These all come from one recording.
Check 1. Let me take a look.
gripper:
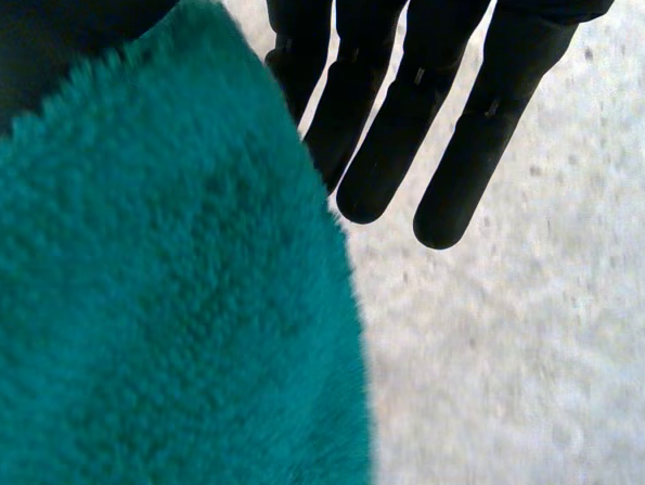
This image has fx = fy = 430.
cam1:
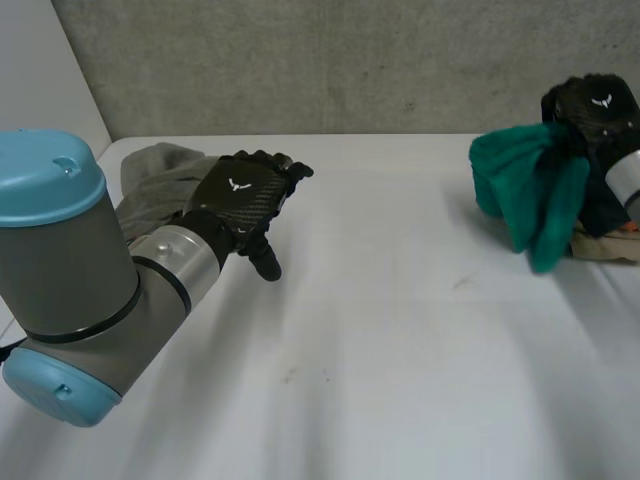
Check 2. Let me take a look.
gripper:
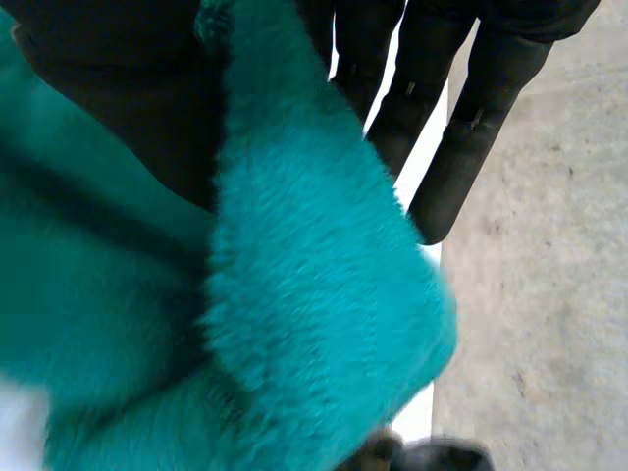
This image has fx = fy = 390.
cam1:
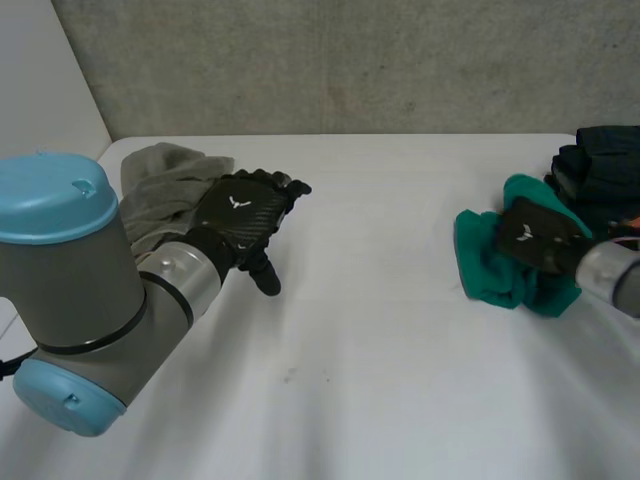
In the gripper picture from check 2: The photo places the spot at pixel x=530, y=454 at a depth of 46 centimeters.
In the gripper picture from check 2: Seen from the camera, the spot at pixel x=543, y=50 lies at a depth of 11 centimeters.
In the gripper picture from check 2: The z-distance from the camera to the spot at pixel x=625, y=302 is 45 centimeters.
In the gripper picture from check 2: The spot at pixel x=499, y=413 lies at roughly 49 centimeters from the camera.
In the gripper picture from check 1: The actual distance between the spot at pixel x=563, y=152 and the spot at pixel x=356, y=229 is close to 25 centimeters.
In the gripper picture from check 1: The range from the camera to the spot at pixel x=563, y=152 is 48 centimeters.
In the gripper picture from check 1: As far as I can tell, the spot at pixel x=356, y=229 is 51 centimeters from the camera.
